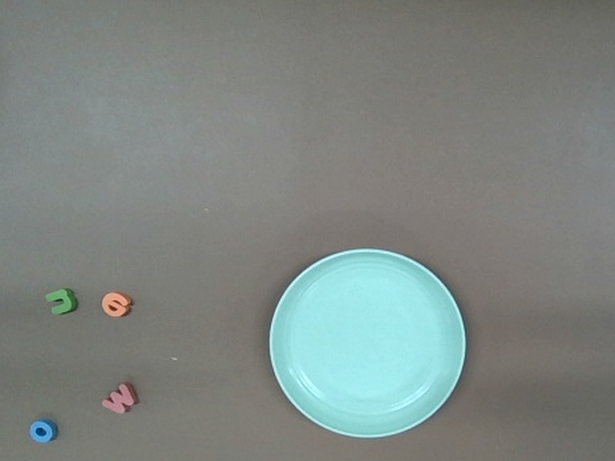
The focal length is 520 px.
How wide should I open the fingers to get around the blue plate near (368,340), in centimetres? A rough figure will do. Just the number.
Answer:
20
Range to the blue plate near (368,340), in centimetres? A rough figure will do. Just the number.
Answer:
54
